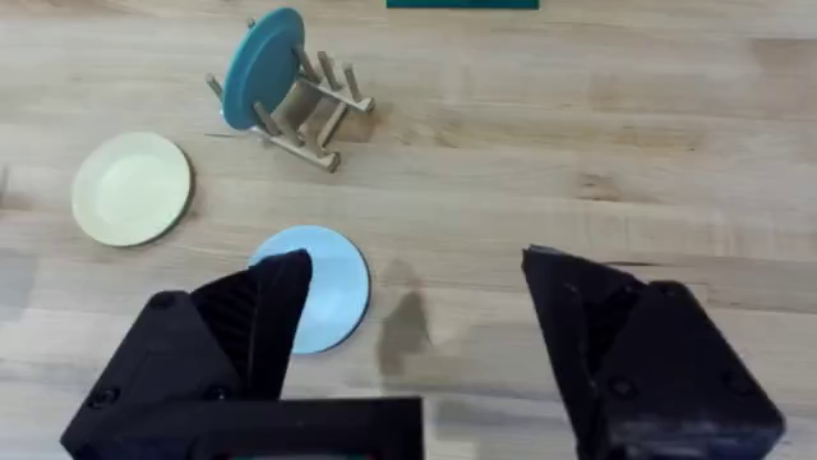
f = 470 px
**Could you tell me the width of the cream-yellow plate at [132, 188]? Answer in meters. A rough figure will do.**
0.12

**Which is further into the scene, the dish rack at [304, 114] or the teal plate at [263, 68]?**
dish rack

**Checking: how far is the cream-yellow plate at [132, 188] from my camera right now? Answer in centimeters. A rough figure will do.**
46

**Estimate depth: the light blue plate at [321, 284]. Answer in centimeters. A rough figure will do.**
42

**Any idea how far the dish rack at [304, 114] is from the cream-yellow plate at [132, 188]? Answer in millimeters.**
183

